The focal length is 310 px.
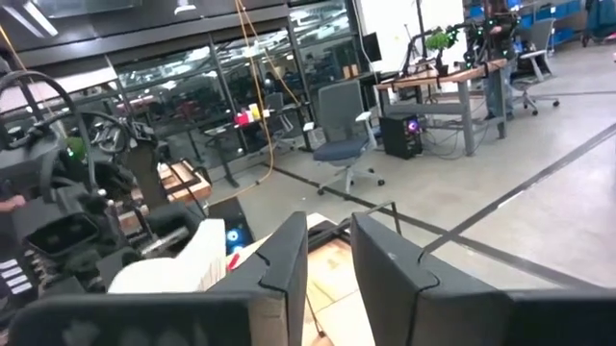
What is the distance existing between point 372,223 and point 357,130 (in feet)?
10.227

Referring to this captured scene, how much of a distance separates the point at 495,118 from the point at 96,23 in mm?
5072

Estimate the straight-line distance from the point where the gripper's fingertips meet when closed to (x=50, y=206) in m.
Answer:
0.288

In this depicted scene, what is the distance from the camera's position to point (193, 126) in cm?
467.2

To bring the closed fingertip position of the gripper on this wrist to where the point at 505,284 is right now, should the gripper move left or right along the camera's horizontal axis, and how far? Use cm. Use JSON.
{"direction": "right", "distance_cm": 101.9}

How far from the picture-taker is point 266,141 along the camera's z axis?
16.152 ft

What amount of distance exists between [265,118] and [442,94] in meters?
2.342

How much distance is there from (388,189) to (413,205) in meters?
0.421

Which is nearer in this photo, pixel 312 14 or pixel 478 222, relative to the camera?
pixel 478 222

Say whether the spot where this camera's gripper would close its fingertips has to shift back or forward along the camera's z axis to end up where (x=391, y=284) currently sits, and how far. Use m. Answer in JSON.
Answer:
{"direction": "back", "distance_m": 0.040}

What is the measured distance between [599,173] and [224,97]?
4.337 m

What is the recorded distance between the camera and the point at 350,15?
5017 mm

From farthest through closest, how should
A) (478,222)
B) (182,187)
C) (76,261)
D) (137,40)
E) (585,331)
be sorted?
(137,40)
(478,222)
(182,187)
(76,261)
(585,331)

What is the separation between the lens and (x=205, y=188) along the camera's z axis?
1.657m

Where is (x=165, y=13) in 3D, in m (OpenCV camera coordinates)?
(-1.970, -2.179, 4.344)

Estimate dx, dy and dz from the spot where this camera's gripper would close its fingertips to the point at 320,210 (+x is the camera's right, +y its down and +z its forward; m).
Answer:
(0.120, 0.360, 2.851)

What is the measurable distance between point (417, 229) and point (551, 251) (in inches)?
30.59

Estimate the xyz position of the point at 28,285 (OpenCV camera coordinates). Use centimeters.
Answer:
(-128.2, 53.8, 143.5)

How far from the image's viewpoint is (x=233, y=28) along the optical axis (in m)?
4.702

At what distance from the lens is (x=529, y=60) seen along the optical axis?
3.646 metres

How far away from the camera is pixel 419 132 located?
356.5cm

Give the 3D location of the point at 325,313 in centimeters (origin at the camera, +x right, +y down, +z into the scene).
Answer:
(3.3, 24.6, 53.3)

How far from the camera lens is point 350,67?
4.254 metres

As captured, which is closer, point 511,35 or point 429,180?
point 429,180

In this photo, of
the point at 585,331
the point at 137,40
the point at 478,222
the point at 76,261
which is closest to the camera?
the point at 585,331

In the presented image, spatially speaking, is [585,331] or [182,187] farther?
[182,187]

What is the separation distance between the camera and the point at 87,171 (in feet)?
0.984
